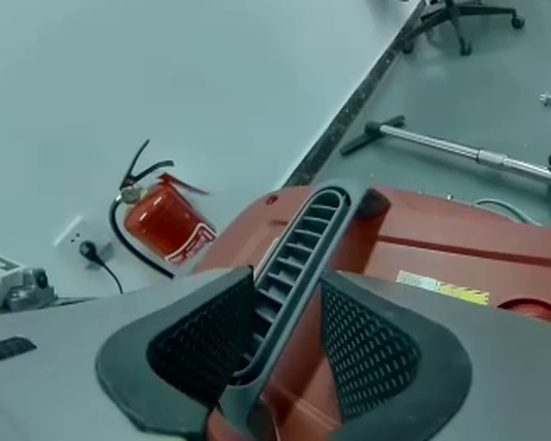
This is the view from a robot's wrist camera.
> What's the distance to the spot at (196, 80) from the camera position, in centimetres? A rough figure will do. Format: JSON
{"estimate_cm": 55}
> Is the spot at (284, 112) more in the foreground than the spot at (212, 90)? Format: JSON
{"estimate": false}
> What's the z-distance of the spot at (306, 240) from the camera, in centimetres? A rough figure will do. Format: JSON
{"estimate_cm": 13}
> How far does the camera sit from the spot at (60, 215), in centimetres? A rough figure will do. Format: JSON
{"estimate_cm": 45}
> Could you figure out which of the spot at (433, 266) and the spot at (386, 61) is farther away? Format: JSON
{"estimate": "spot at (386, 61)"}
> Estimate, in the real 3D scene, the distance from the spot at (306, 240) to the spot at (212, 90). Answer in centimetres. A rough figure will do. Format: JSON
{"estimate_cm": 60}
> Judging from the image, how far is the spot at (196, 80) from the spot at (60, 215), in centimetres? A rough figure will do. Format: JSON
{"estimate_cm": 44}
